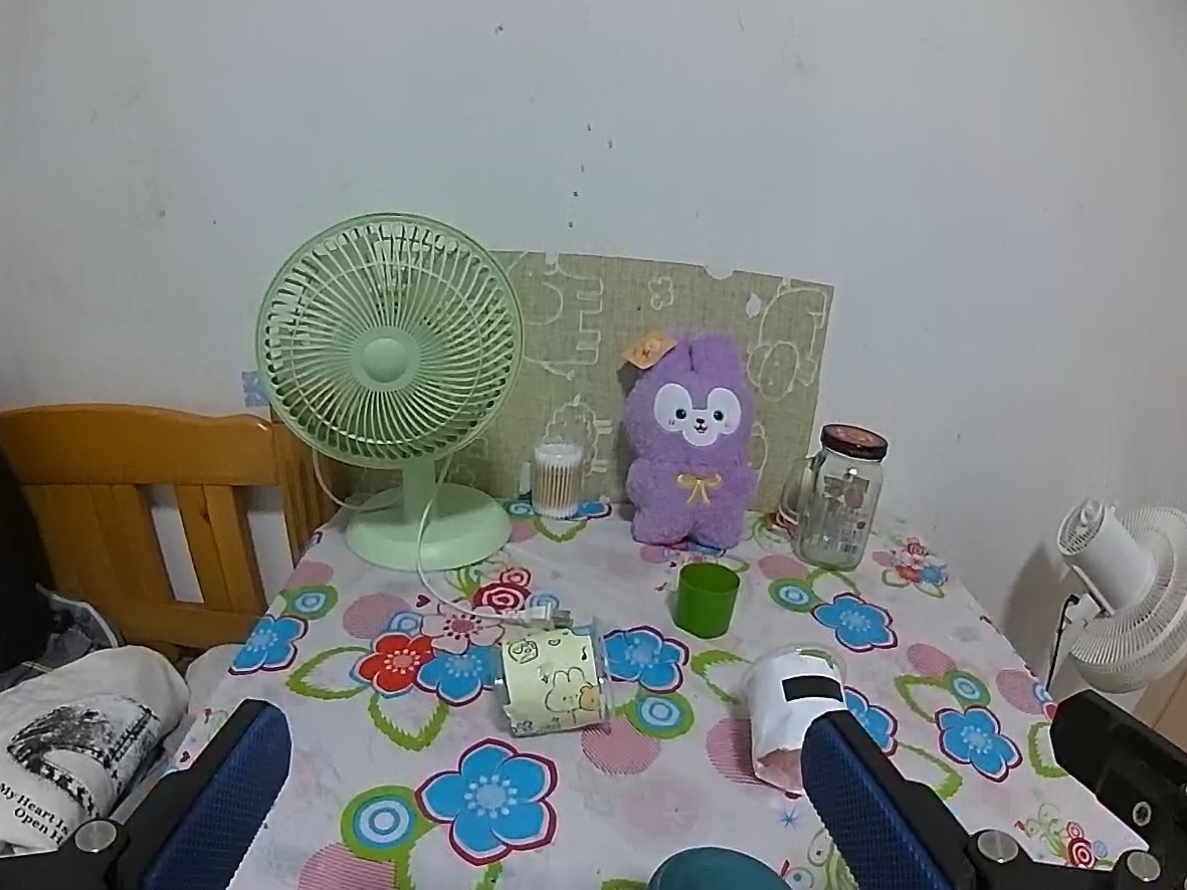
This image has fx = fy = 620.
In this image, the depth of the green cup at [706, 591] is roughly 20.5 in.
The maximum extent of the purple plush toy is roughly 8.5 in.
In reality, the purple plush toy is 4.9 in wide.
